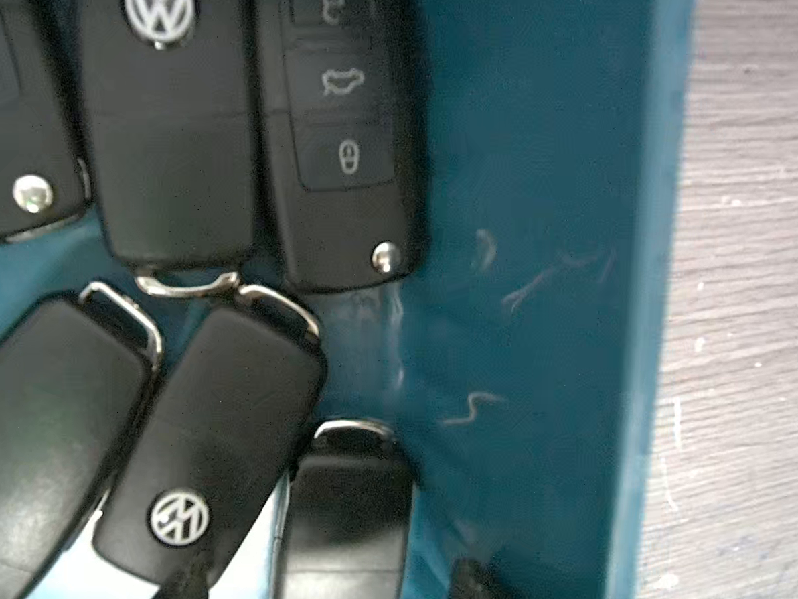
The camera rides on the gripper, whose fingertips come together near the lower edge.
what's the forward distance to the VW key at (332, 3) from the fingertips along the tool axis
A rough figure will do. roughly 4 centimeters
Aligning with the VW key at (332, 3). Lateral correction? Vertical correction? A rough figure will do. 0 centimeters left, 10 centimeters up
